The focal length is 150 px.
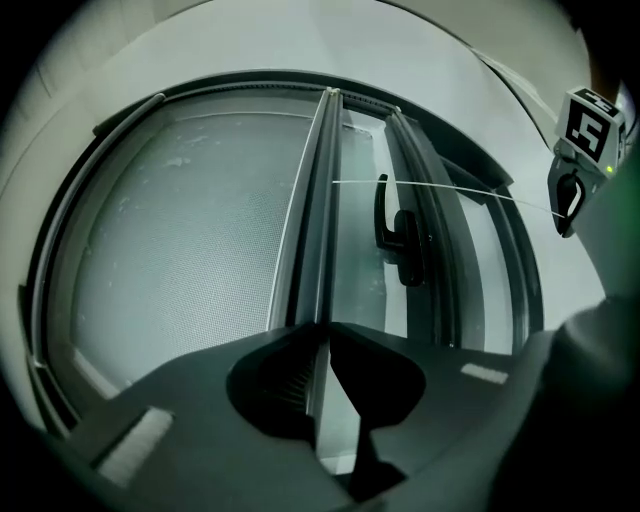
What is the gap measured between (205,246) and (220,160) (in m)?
0.205

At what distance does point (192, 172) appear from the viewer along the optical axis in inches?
9.85

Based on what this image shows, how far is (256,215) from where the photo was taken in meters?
0.236

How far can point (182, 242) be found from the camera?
20.5 cm

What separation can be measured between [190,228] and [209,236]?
47 mm

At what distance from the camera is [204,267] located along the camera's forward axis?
0.653 feet

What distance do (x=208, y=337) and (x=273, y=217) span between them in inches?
8.23

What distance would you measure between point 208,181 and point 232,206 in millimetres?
97

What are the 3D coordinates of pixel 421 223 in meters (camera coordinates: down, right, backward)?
(-0.041, 0.142, -0.190)

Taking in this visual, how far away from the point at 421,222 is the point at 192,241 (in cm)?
36.0

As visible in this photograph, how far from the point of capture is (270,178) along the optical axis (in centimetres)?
26.3

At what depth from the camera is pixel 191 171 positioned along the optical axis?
0.822 ft

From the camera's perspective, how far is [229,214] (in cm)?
23.1

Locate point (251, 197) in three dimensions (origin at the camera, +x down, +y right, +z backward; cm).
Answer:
(-9.7, -12.4, -24.6)

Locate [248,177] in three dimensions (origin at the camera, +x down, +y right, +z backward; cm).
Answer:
(-14.5, -14.1, -25.9)

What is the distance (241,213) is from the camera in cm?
23.4

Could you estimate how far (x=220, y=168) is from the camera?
25.9 centimetres
